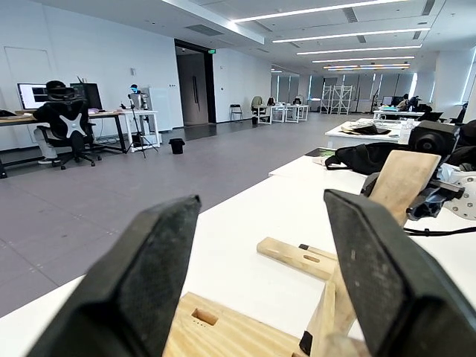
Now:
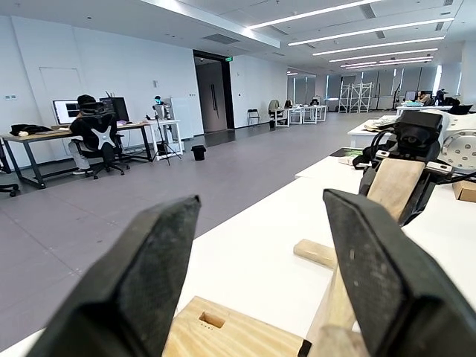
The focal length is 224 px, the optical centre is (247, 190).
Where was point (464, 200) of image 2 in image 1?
hidden
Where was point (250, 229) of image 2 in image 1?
[217, 226]
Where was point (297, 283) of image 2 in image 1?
[258, 282]
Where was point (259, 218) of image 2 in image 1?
[228, 215]
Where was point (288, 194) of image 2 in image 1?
[260, 192]
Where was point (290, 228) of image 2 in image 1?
[258, 226]
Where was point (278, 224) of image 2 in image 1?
[246, 221]
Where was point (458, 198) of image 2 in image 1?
hidden
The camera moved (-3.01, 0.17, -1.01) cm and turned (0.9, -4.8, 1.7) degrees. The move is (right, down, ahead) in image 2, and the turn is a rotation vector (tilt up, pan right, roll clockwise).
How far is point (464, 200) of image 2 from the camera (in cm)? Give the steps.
Match in image 1: hidden, so can't triangulate
Estimated depth ≈ 59.2 cm
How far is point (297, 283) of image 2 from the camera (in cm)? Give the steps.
Match in image 1: (258, 282)
Lens distortion: small
Corrected for the turn = (258, 282) rotated by (-0.9, 4.8, -1.7) degrees = (280, 286)
Disparity in x = 280 - 297 = -17 px
Pixels from centre = 280 - 247 = 33 px
Depth = (focal length · move right - pixels from centre · move ahead) / disparity = (224 · (-3.01) - 33 · (-1.01)) / (-17) = (-674.24 - (-33.33)) / (-17) = -640.91 / (-17) = 37.7 cm
